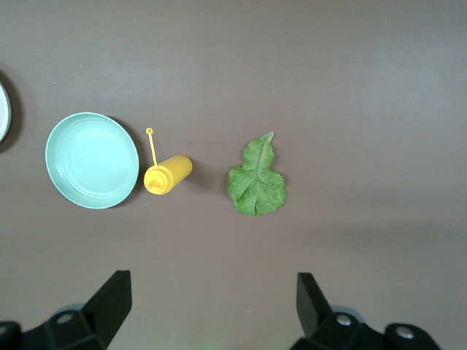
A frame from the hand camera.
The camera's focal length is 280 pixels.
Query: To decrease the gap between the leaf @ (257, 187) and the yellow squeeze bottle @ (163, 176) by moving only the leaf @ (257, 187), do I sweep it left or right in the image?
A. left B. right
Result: A. left
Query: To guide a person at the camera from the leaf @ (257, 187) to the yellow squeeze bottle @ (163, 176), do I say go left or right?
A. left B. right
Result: A. left
